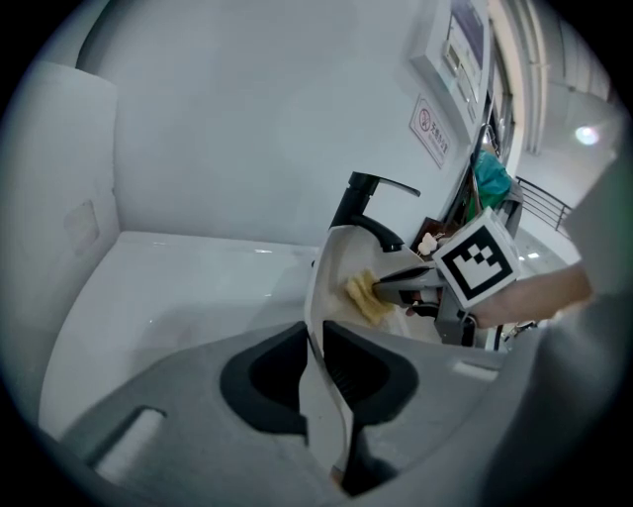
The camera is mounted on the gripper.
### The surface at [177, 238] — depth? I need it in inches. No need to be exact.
7 in from the camera.

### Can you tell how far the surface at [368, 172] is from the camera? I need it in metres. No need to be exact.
The surface at [368, 172] sits about 0.31 m away.

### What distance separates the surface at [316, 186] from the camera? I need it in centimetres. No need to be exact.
Approximately 28 cm.

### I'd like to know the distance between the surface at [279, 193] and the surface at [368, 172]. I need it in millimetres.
Estimated: 208 mm.

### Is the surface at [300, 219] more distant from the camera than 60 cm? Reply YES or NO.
NO

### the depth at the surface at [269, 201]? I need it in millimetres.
About 259 mm.

